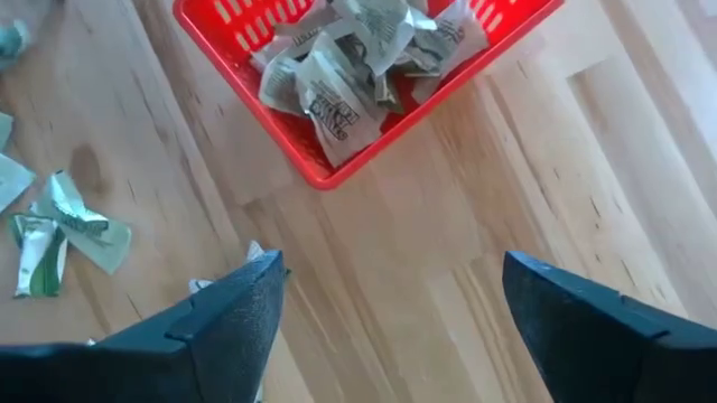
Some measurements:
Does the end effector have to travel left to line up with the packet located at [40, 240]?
yes
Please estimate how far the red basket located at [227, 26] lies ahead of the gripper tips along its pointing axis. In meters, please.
about 0.111 m
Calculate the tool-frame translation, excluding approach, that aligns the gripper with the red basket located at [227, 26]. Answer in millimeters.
80 mm left, 76 mm up
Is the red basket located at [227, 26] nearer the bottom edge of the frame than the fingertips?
no
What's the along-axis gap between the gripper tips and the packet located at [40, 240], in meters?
about 0.085 m
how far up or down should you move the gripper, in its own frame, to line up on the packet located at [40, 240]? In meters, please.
0.035 m down
